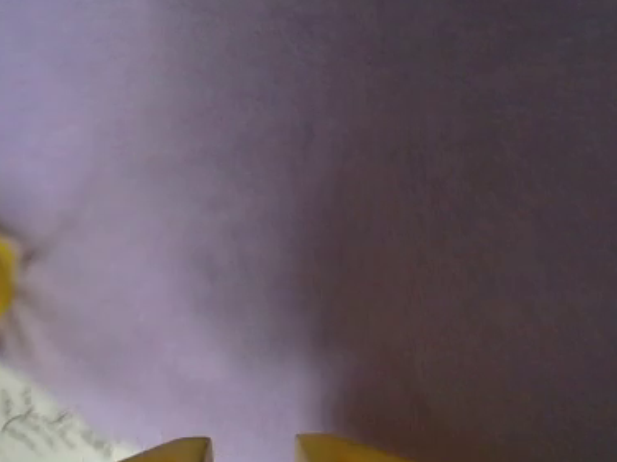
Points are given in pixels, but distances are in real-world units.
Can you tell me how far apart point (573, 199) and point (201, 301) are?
87mm

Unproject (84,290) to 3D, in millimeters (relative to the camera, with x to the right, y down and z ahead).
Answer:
(-64, 17, 178)

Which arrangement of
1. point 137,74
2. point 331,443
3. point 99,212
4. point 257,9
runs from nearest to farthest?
point 331,443
point 257,9
point 137,74
point 99,212

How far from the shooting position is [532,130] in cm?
9.2

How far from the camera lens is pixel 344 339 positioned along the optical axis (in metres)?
0.130

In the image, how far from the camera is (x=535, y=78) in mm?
89

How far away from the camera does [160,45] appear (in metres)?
0.122

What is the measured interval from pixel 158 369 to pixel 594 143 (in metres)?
0.127

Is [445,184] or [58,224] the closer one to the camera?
[445,184]

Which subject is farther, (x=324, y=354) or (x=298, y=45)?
(x=324, y=354)

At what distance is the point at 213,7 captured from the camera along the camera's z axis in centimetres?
11.2

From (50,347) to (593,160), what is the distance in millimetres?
176

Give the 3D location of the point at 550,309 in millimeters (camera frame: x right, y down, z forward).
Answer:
(37, 12, 102)

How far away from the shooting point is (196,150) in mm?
129

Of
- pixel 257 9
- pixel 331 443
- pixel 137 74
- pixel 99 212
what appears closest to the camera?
pixel 331 443

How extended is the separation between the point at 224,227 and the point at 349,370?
3.9 centimetres

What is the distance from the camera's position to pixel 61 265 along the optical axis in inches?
6.99

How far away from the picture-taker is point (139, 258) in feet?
0.514

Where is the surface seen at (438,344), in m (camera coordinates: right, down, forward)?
(0.023, 0.020, 0.118)

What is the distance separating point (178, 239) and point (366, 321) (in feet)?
0.156

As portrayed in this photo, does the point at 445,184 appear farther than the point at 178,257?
No

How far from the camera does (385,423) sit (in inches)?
5.22

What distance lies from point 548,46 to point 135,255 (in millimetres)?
106
